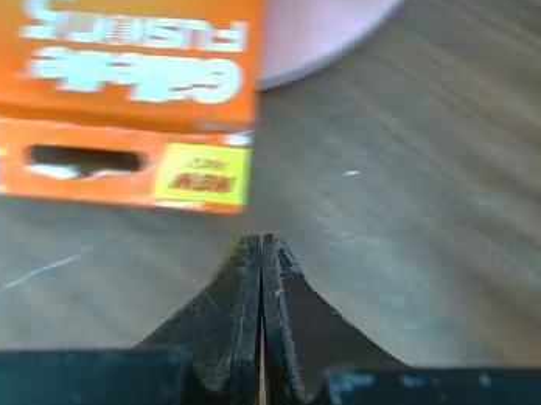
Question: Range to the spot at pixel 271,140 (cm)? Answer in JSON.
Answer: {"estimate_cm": 22.6}

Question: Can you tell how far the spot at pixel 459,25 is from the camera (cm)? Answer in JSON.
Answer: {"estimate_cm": 23.0}

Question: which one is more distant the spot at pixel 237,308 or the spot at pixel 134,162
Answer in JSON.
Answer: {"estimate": "spot at pixel 134,162"}

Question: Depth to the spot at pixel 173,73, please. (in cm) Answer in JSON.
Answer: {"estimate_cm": 17.2}

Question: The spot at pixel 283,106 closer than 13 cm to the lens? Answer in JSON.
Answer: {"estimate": false}

